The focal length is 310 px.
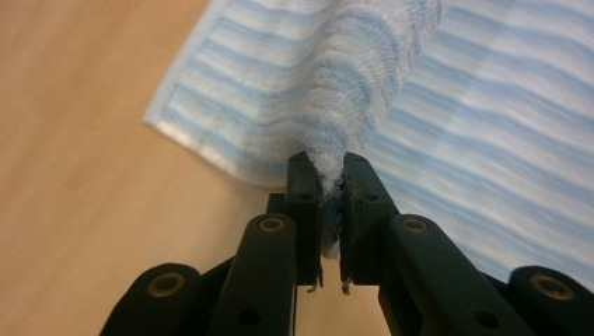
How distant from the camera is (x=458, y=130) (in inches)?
6.81

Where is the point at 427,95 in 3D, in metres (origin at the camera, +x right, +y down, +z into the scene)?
(0.077, -0.043, 0.178)

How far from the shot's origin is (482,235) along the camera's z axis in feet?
0.530

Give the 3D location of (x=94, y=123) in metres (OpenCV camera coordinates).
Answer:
(-0.139, -0.031, 0.207)

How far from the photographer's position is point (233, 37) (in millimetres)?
199

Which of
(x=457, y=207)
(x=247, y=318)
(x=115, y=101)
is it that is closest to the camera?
(x=247, y=318)

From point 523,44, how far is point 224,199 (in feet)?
0.654

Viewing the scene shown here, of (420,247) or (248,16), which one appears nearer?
(420,247)

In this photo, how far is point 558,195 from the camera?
160 mm

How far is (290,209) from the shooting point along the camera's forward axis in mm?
81

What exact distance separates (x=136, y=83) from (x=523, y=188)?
247 millimetres

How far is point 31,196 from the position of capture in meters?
0.205

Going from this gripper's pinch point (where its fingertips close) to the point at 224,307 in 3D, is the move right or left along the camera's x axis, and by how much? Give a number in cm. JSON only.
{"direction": "left", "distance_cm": 2.2}

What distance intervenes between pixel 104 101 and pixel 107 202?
0.070 m

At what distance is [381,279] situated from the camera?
0.079 metres

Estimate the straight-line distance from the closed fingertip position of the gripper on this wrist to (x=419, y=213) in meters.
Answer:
0.081

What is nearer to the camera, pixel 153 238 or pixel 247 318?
pixel 247 318

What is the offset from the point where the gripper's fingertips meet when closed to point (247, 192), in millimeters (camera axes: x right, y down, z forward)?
(-40, 7, 71)

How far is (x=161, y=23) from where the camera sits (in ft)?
0.700

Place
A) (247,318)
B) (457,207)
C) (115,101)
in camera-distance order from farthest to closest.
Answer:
(115,101) > (457,207) > (247,318)

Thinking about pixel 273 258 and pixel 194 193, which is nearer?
pixel 273 258

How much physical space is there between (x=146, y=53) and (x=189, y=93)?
0.159 ft

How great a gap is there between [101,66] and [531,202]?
0.284 m

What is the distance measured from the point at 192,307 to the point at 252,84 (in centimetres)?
15.6

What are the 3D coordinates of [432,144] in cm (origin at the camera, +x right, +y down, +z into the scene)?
(7.7, -1.3, 17.3)

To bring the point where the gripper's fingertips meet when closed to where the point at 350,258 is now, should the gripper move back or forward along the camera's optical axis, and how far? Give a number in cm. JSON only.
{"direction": "back", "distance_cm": 3.2}

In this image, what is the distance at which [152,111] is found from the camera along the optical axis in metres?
0.202
